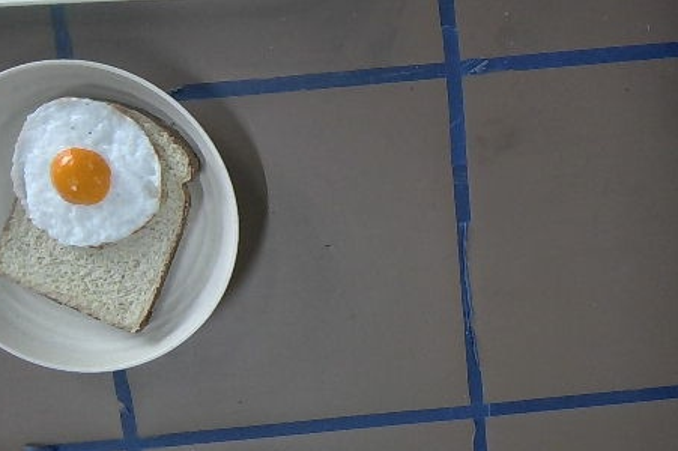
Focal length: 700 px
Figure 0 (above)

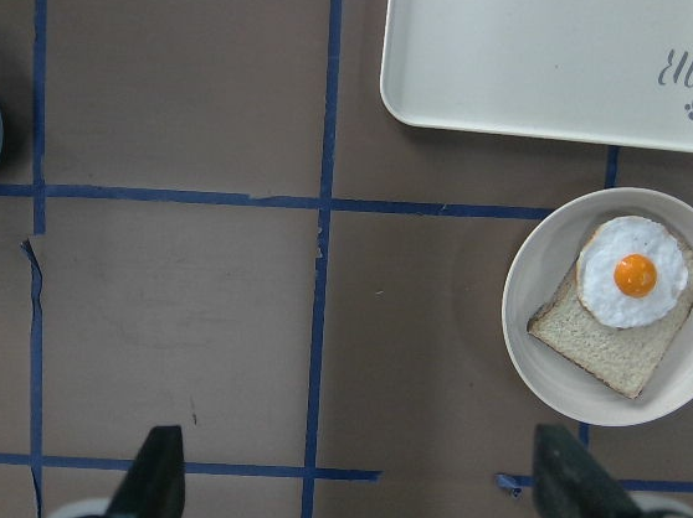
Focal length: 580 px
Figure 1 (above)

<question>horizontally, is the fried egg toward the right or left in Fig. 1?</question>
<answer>Right</answer>
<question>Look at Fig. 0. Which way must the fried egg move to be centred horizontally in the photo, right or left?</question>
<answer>Right</answer>
